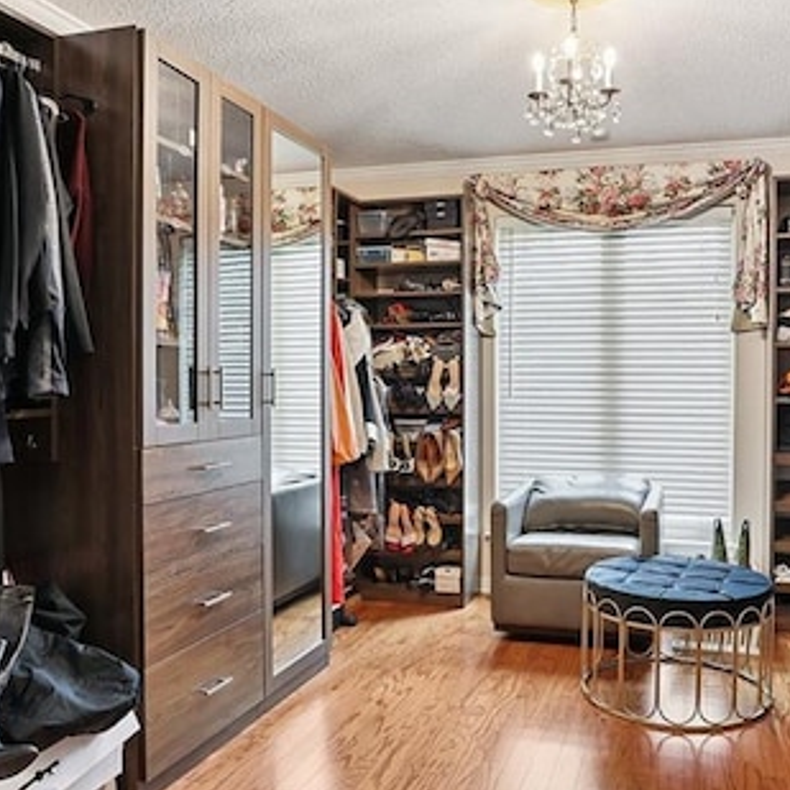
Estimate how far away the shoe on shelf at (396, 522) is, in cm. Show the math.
Endpoints: (399, 502), (396, 549)
Physical size: about 24.9 cm
Apparent size = sqrt((399 - 396)^2 + (549 - 502)^2) = 47 px
Focal length: about 830 px
Depth = focal length * physical size / apparent size = 830 * 24.9 / 47 = 439.7 cm
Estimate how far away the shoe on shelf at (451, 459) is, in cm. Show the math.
Endpoints: (449, 427), (452, 484)
Physical size: about 29.3 cm
Apparent size = sqrt((452 - 449)^2 + (484 - 427)^2) = 57 px
Depth = focal length * physical size / apparent size = 830 * 29.3 / 57 = 426.6 cm
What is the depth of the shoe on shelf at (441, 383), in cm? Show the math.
Endpoints: (436, 354), (436, 411)
Physical size: about 29.5 cm
Apparent size = 411 - 354 = 57 px
Depth = focal length * physical size / apparent size = 830 * 29.5 / 57 = 429.6 cm
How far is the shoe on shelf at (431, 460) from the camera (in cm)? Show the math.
Endpoints: (430, 430), (429, 483)
Physical size: about 27.7 cm
Apparent size = sqrt((430 - 429)^2 + (483 - 430)^2) = 53 px
Depth = focal length * physical size / apparent size = 830 * 27.7 / 53 = 433.8 cm
